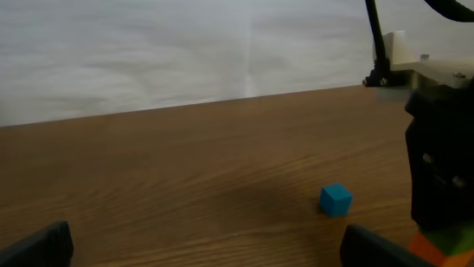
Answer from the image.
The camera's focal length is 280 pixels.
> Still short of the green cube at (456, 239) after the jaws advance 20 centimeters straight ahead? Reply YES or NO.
NO
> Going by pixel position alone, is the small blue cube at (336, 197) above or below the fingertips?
above
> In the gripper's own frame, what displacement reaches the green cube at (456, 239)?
right 17.9 centimeters; down 8.2 centimeters; forward 8.9 centimeters
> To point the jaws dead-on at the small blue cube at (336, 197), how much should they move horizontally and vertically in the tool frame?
right 14.6 centimeters; down 13.8 centimeters
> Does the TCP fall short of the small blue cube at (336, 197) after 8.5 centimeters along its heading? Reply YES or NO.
YES
